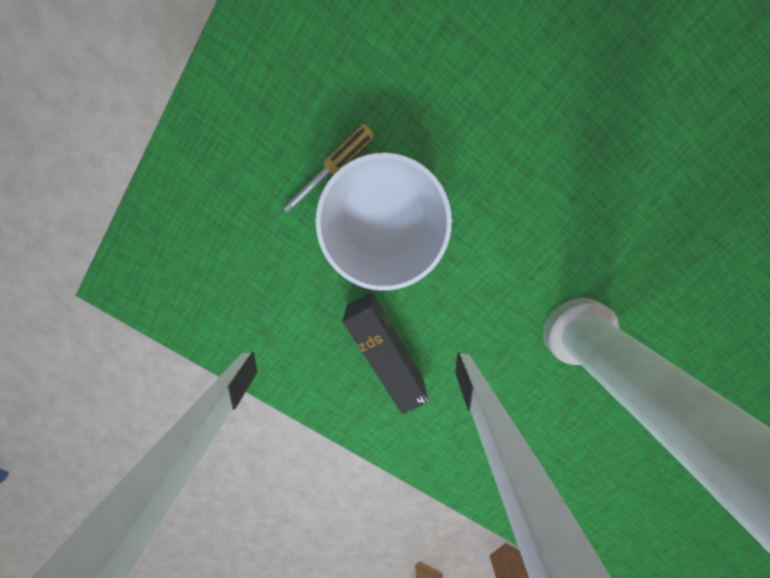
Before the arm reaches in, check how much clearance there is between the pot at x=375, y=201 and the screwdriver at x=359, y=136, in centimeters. 1.4
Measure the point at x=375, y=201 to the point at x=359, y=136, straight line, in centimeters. 7.1
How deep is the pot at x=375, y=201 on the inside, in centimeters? 7.1
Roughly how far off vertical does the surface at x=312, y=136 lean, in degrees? 90
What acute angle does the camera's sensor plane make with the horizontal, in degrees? 19
